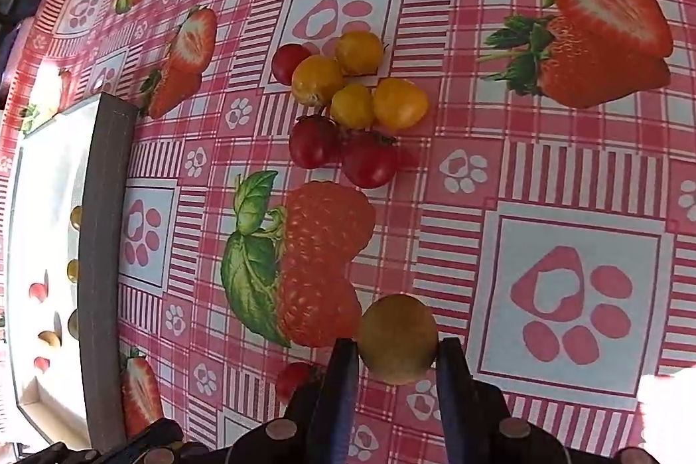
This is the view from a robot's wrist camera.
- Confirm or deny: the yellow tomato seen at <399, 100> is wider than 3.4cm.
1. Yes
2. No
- 2
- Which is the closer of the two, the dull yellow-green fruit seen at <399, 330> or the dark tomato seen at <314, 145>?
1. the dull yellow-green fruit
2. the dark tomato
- 1
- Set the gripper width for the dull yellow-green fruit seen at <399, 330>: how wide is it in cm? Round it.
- 2cm
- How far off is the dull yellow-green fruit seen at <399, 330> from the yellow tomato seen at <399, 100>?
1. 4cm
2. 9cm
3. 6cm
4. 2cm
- 2
